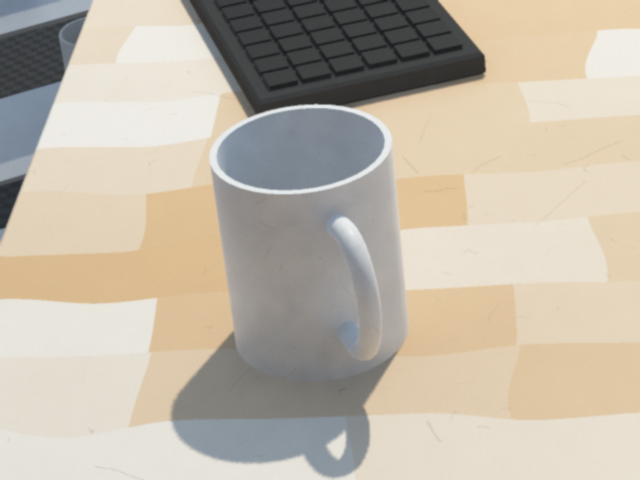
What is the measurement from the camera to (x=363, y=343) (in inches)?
34.78

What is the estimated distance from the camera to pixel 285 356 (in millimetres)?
925

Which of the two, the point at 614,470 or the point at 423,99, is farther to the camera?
the point at 423,99

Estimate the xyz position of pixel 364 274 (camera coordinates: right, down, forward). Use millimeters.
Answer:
(18, 14, 867)

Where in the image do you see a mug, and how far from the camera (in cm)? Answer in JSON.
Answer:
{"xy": [311, 241], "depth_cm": 89.1}

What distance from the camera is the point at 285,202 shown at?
0.88m

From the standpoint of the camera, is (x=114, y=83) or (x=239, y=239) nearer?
(x=239, y=239)

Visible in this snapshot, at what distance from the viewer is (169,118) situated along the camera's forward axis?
45.62 inches

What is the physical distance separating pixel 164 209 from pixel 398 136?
134 mm

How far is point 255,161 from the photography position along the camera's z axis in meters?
0.95

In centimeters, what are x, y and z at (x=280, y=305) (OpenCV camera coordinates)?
(-1.7, 2.8, 91.1)

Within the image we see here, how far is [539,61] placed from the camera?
3.851 ft

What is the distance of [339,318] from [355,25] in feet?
1.06

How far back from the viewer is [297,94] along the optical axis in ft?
3.74

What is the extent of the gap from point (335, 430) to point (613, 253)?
0.18m

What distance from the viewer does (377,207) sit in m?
0.90

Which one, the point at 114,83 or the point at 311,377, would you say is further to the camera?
the point at 114,83

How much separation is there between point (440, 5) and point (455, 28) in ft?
0.11
